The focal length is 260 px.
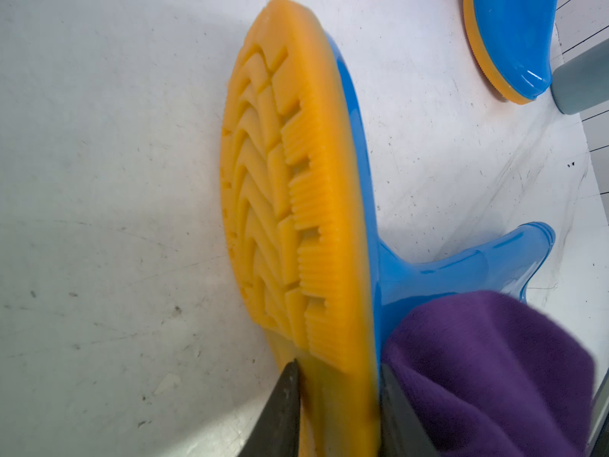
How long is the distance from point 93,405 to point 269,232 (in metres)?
0.091

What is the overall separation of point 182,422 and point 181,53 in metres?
0.157

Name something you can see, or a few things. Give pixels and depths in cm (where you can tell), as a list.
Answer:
- purple cloth [489,376]
- grey cup [592,74]: 32.2 cm

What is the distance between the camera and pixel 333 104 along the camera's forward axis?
6.3cm

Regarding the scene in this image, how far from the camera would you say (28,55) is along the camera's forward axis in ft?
0.349

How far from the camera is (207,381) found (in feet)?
0.384

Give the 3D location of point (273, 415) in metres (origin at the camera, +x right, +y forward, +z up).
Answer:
(-0.008, 0.072, -0.049)

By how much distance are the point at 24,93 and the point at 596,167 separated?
2.531 ft

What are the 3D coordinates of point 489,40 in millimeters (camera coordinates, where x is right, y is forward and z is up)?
(192, 248, 182)

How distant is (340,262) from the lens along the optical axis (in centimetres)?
6.0

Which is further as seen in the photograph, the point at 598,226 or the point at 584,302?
the point at 598,226

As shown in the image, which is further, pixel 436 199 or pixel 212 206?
pixel 436 199

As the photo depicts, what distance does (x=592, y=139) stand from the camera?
45.7cm

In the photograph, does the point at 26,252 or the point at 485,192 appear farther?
the point at 485,192

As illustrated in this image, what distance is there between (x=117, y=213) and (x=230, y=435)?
0.335 feet

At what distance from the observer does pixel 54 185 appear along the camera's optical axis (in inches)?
4.10

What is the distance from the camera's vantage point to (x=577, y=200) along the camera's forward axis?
35.0cm

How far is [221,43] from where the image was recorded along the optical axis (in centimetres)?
14.0
